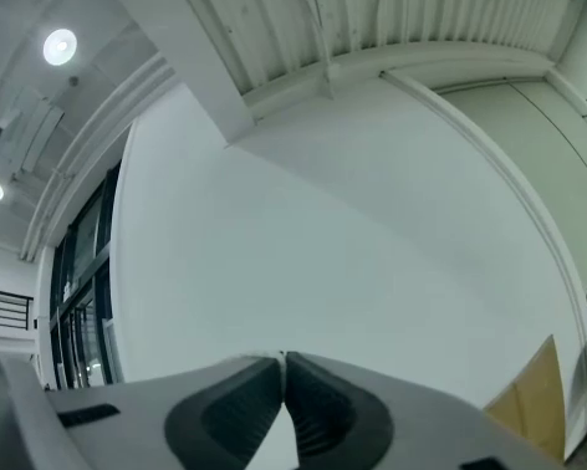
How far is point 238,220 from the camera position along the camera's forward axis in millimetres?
836

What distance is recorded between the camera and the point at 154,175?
1210 mm

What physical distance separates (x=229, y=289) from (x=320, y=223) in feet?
1.50

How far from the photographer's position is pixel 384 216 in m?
0.69

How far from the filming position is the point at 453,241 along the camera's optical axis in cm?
59.0

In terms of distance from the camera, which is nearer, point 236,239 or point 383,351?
point 383,351

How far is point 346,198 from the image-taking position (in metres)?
0.75

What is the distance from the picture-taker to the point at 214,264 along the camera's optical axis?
781mm

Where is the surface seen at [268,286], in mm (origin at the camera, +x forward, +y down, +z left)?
(687, 196, 97)

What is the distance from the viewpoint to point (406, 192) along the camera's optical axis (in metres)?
0.71

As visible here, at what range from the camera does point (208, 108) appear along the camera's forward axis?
849mm

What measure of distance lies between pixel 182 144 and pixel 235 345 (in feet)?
4.71

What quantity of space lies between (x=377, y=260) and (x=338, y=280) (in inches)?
6.17

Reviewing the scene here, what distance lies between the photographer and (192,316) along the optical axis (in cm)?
71.5

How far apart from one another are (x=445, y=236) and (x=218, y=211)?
99.7 cm

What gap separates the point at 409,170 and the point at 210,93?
100.8 centimetres

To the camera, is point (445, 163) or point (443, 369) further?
point (445, 163)

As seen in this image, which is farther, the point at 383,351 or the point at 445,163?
the point at 445,163

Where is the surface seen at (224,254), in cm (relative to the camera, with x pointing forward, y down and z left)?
(78.7, 8.1, 30.4)

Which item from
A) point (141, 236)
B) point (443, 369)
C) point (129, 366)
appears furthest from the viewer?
point (141, 236)

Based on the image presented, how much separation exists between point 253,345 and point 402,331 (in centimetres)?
53.6

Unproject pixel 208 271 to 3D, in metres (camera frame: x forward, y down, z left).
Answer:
(0.777, 0.159, 0.382)

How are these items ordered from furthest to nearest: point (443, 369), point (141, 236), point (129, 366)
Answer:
point (141, 236) > point (129, 366) > point (443, 369)
